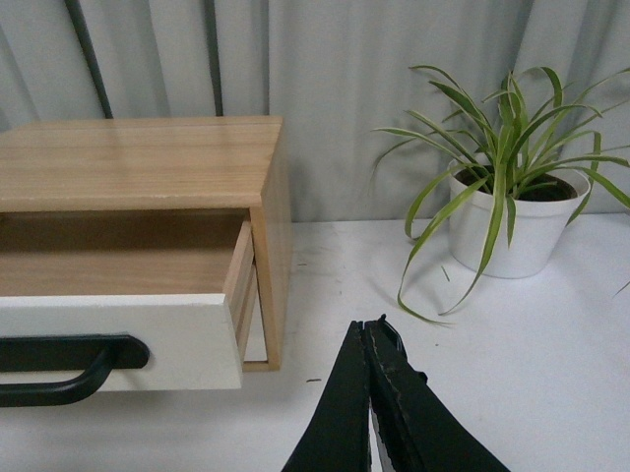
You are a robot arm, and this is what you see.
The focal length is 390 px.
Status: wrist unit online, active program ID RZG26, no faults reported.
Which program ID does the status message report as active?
RZG26
Camera distance of the drawer at 119,325?
approximately 9.0 inches
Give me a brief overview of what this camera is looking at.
A light wooden cabinet with an open, white-fronted drawer stands at the left of a white surface, and a long-leaved green plant in a white pot is at the right. A pale grey curtain hangs behind them. Dark gripper parts stick up from the bottom edge of the view.
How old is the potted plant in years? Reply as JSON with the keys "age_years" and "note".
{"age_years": null, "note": "The plant's age can't be told from the photo."}
what's the real distance the potted plant at 507,221 to the drawer at 119,325
approximately 17.3 inches
Which is the far one, the potted plant at 507,221 or the surface at 276,435?
the potted plant at 507,221
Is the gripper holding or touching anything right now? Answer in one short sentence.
No, the gripper doesn't appear to be holding or touching anything.
